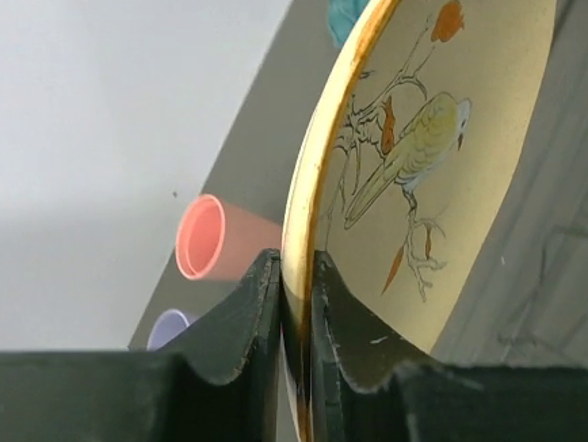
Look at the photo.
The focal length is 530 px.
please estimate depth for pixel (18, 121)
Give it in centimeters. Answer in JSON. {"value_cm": 63.5}
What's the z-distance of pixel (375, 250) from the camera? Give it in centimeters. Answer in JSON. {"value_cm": 19.7}
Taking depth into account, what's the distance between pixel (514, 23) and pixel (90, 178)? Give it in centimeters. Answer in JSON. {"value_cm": 63.2}
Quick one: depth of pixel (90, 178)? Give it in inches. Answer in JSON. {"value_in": 28.2}
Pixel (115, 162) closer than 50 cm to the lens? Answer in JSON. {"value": false}
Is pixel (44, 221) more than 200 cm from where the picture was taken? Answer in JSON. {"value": false}
